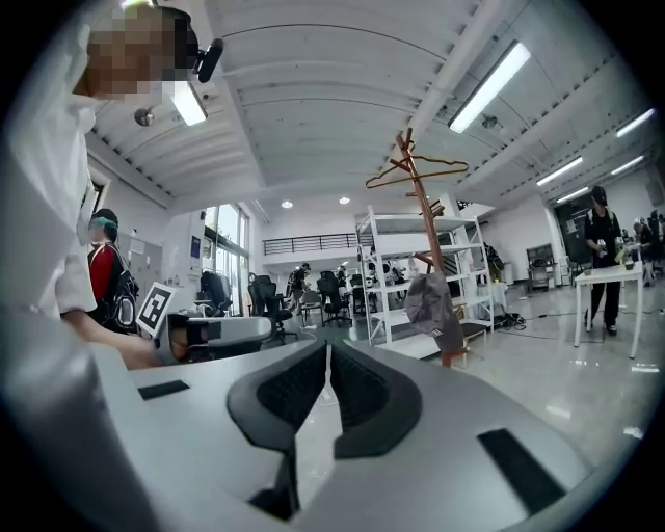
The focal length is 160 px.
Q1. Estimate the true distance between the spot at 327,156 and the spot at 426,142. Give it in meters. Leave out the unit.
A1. 1.455

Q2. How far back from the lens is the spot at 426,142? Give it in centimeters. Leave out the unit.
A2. 171.5

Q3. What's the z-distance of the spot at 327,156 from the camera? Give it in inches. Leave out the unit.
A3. 78.8

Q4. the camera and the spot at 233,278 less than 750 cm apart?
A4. Yes

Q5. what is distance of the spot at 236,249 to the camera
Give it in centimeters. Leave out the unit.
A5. 540.3

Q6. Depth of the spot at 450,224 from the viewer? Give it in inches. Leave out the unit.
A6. 85.6

